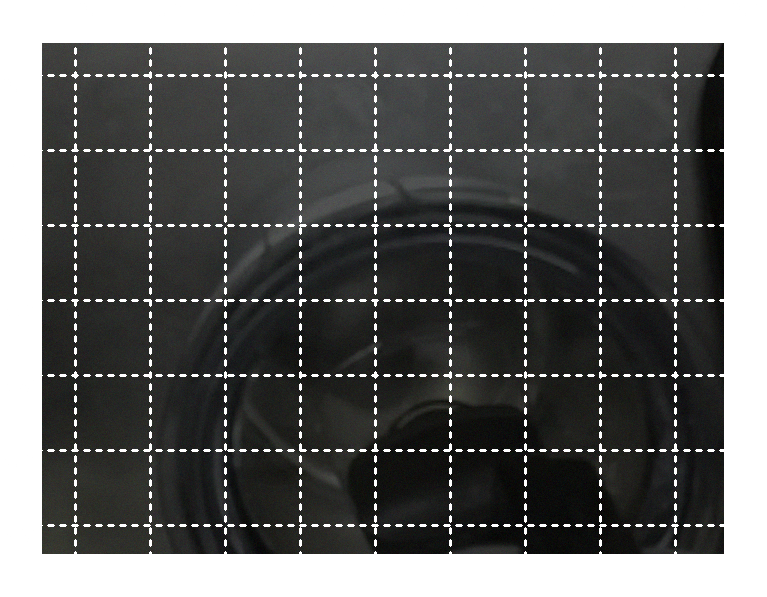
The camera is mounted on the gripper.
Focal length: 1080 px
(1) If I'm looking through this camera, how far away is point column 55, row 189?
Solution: 26.4 cm
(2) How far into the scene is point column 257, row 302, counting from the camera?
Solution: 18.7 cm
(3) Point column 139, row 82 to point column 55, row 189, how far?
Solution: 3.3 cm
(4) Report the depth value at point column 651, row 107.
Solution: 26.7 cm
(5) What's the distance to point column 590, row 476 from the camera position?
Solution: 15.8 cm
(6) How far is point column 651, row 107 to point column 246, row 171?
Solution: 9.9 cm
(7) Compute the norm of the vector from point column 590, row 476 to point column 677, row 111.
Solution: 13.7 cm
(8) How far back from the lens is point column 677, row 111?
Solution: 26.8 cm
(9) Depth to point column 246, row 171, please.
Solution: 26.6 cm
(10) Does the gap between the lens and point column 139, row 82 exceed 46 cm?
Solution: nope
